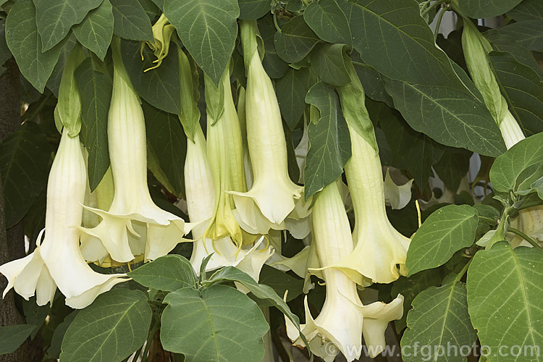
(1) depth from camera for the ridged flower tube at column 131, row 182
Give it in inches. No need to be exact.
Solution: 42
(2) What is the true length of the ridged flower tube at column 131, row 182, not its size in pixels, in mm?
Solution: 250
